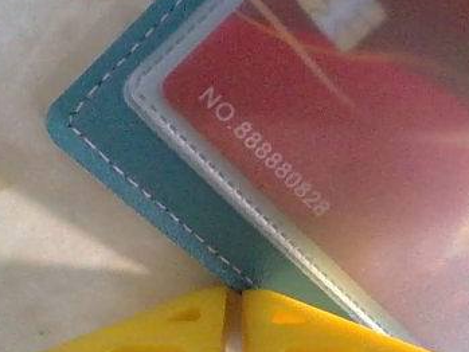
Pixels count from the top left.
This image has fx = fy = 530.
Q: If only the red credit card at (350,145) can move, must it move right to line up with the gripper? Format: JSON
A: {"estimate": false}
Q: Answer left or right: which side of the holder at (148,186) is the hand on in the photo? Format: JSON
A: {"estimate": "right"}
